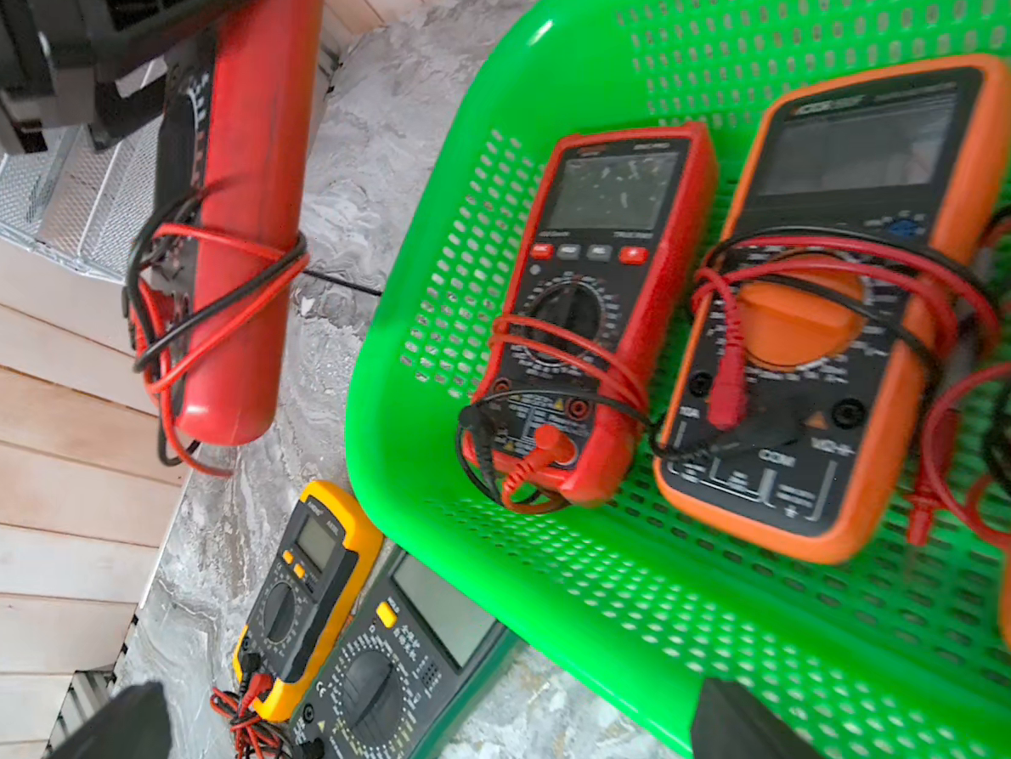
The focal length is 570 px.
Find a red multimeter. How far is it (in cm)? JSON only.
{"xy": [629, 185], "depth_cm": 27.0}
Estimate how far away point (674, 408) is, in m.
0.239
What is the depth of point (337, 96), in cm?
64.2
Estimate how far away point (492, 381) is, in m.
0.279
